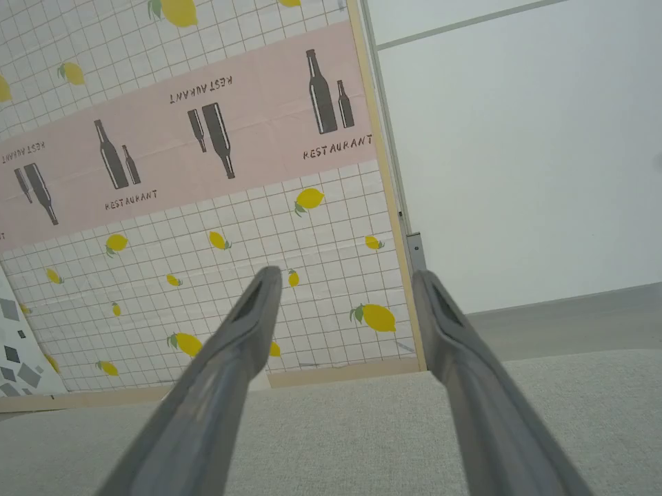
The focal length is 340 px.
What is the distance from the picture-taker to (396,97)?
91.9 centimetres

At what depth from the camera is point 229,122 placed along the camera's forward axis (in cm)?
84.4

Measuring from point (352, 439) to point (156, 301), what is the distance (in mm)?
880

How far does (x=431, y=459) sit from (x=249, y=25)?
2.940ft

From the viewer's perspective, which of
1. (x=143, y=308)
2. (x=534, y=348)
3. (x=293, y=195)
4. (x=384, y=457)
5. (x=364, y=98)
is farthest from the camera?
(x=143, y=308)

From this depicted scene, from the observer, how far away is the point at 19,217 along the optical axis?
102.5 cm

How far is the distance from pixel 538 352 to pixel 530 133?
598 mm

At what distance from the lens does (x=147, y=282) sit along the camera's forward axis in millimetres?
1009

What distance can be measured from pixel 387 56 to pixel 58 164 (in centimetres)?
96.3

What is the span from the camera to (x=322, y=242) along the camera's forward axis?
882 millimetres

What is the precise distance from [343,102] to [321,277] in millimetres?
440

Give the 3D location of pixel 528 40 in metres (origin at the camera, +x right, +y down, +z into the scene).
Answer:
(0.496, -0.522, 0.830)

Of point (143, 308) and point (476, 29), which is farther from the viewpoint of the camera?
point (143, 308)

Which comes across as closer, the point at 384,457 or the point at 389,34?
the point at 384,457

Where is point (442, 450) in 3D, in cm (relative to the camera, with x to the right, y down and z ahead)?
(9.8, 17.8, 29.6)

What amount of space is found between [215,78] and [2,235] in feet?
2.887

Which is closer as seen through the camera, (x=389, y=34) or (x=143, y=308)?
(x=389, y=34)

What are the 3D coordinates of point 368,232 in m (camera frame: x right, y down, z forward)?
(0.095, -0.038, 0.853)

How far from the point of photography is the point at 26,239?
1.041m

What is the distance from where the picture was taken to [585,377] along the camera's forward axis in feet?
1.141

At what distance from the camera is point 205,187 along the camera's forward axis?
2.943ft

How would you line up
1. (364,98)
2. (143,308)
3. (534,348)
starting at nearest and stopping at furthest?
1. (364,98)
2. (534,348)
3. (143,308)

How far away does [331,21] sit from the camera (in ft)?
2.466
